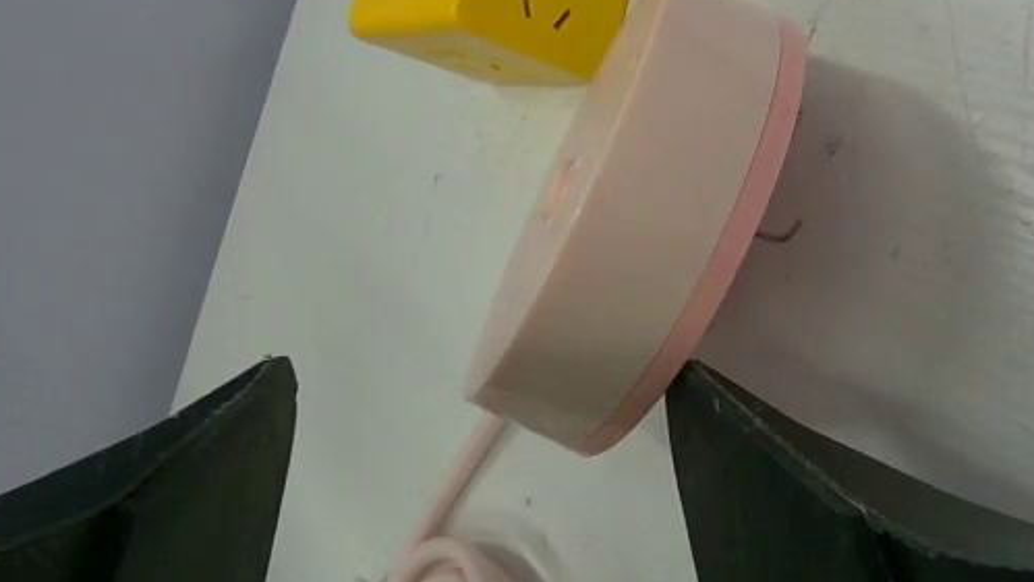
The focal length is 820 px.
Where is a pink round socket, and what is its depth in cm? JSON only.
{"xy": [651, 201], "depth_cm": 12.8}
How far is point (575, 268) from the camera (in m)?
0.13
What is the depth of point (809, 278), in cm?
18.3
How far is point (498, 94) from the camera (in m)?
0.28
